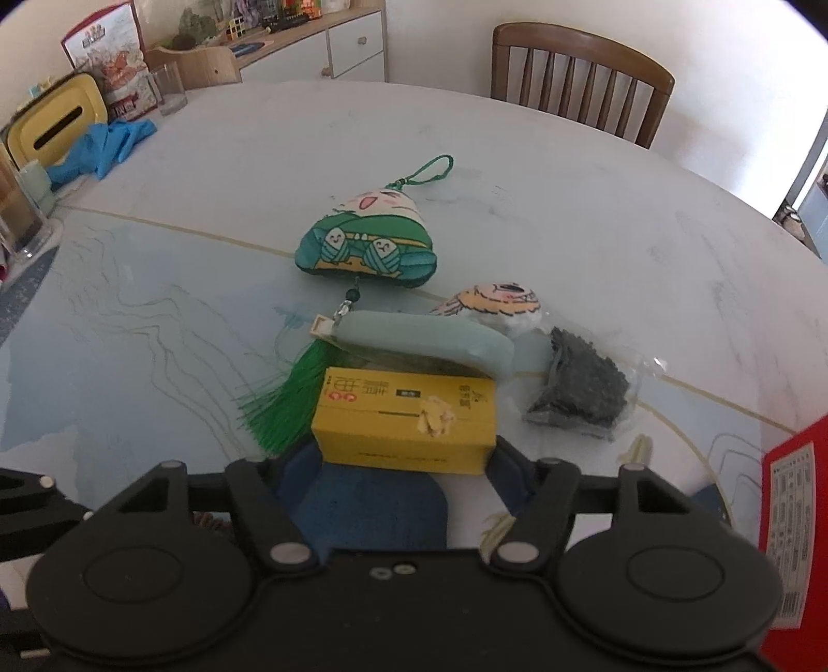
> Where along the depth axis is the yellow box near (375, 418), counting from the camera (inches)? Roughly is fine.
approximately 5 inches
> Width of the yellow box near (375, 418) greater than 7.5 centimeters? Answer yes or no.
no
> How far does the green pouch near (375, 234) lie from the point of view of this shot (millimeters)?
approximately 191 millimeters
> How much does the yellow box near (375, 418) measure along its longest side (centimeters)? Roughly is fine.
approximately 6 centimeters
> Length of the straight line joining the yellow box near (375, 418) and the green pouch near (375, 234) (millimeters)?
approximately 103 millimeters
